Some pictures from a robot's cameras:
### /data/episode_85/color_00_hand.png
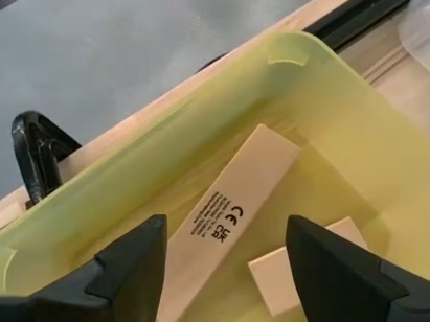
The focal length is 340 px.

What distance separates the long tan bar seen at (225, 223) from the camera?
7.1 inches.
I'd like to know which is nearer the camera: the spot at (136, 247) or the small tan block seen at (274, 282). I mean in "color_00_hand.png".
The spot at (136, 247).
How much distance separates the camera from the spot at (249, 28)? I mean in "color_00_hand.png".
50.7 inches.
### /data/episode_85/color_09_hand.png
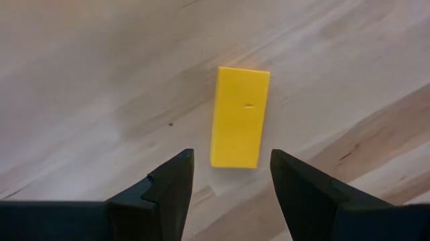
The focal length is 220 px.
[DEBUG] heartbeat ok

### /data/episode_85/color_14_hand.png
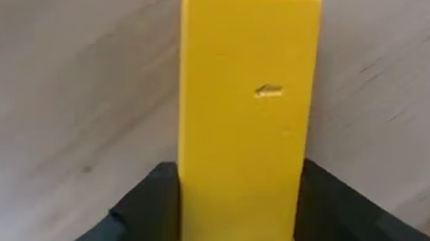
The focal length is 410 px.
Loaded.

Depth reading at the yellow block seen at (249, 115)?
3.5 inches.
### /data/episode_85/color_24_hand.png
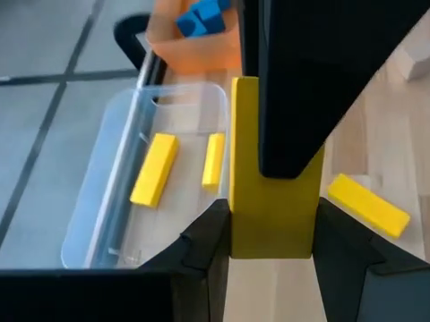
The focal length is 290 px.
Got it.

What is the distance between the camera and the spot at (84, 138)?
66.9 inches.
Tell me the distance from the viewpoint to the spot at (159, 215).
13.7 inches.
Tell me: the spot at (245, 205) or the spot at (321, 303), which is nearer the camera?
The spot at (245, 205).
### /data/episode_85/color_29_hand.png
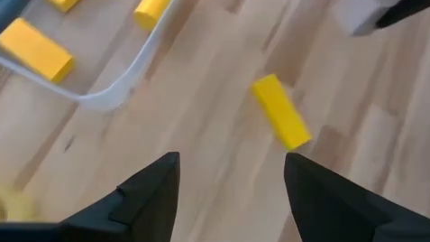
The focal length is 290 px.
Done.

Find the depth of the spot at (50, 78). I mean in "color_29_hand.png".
9.8 inches.
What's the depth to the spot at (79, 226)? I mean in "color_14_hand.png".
4.4 inches.
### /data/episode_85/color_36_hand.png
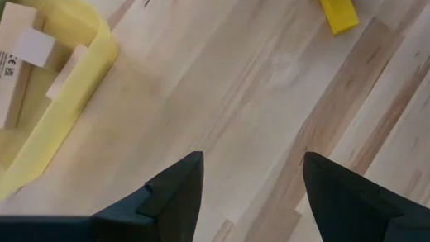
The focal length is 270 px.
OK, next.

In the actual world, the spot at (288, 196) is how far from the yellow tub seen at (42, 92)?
10.8 inches.
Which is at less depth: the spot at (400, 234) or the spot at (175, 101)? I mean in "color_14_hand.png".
The spot at (400, 234).
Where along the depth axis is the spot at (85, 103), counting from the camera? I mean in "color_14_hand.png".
4.0 inches.
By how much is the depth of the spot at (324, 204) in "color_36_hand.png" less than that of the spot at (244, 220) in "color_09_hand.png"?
3.0 inches.
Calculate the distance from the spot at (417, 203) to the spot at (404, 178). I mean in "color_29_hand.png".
1.1 inches.
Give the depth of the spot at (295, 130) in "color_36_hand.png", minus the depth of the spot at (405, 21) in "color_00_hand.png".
2.2 inches.
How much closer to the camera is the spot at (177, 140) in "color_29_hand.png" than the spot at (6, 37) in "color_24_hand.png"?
85.6 inches.
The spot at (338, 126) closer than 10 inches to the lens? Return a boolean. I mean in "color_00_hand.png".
True
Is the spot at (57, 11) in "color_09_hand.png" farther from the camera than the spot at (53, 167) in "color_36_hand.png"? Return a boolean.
False
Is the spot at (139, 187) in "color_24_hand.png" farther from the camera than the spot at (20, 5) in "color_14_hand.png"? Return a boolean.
True
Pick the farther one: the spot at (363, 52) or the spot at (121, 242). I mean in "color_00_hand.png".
The spot at (363, 52).
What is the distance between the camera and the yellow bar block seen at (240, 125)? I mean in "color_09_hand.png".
5.1 inches.
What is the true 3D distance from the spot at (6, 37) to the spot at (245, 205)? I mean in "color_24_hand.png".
119.7 inches.
